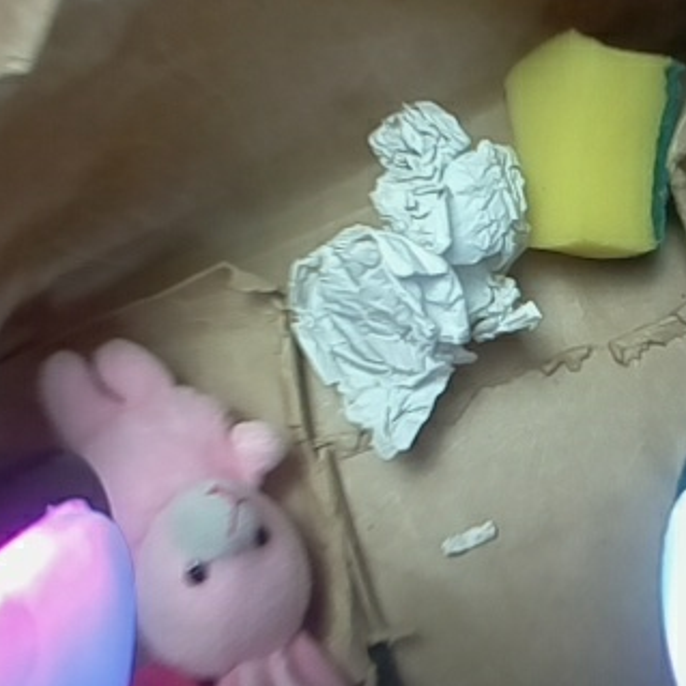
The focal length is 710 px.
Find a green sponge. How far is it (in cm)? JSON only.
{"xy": [588, 145], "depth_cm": 16.8}
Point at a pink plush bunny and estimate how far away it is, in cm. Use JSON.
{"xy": [216, 553], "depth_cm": 14.0}
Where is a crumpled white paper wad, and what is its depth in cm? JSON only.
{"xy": [416, 267], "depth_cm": 14.1}
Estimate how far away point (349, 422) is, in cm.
17.9
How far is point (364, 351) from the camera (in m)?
0.168
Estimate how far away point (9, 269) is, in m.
0.182
